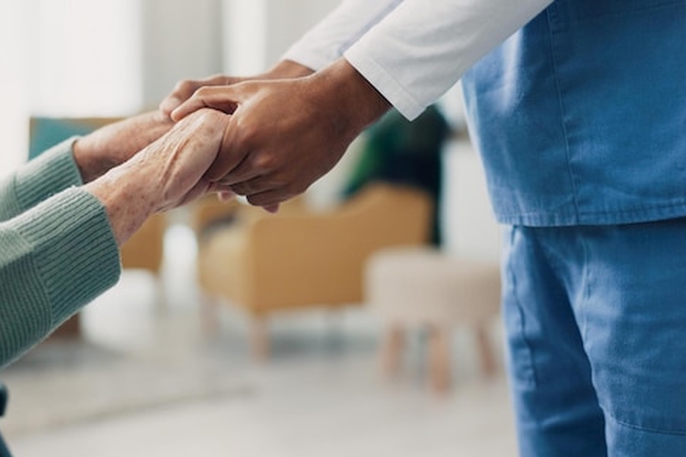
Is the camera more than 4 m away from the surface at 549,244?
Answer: no
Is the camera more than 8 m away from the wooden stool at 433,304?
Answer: no
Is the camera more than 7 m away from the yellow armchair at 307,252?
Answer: no
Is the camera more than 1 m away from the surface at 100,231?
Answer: yes
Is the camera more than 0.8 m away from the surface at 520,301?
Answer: yes
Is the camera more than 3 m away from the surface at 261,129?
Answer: no
